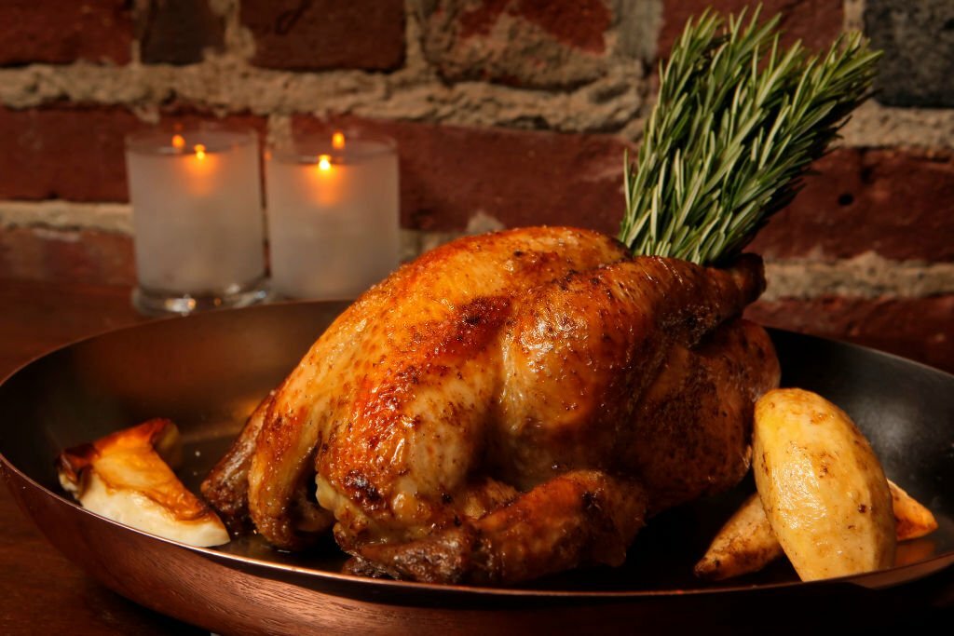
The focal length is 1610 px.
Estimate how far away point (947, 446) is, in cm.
60.9
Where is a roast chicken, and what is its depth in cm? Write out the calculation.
Location: (508, 408)
Endpoints: (207, 493), (765, 336)
Span in pixels = √((765 − 207)² + (493 − 336)²) = 580 px
Real span ≈ 19.6 cm
Distance = focal length × real span ÷ span in pixels = 1610 × 19.6 ÷ 580 = 54.4 cm
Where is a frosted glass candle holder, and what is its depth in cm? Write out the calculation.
Location: (197, 220)
Endpoints: (193, 128), (200, 309)
Span in pixels = √((200 − 193)² + (309 − 128)²) = 181 px
Real span ≈ 9.7 cm
Distance = focal length × real span ÷ span in pixels = 1610 × 9.7 ÷ 181 = 86.3 cm
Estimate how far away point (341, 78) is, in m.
0.93
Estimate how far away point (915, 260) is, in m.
0.89
